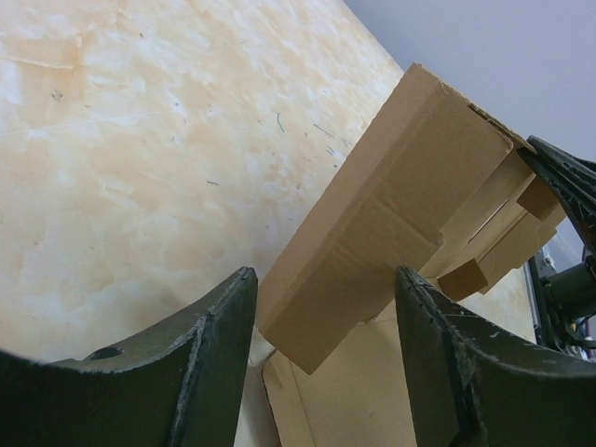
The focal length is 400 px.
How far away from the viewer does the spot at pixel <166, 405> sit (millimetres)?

That's 68 millimetres.

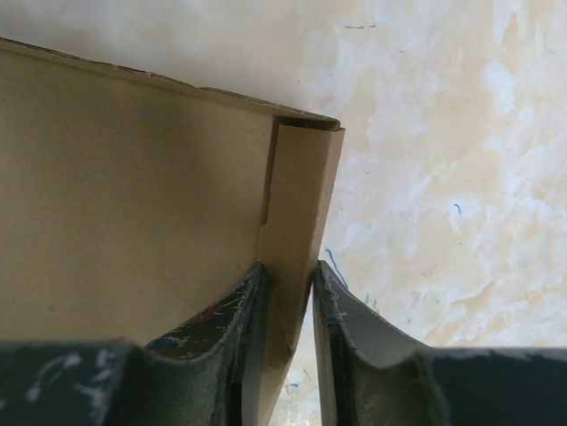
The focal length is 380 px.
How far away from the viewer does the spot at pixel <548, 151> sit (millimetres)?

That's 186 millimetres.

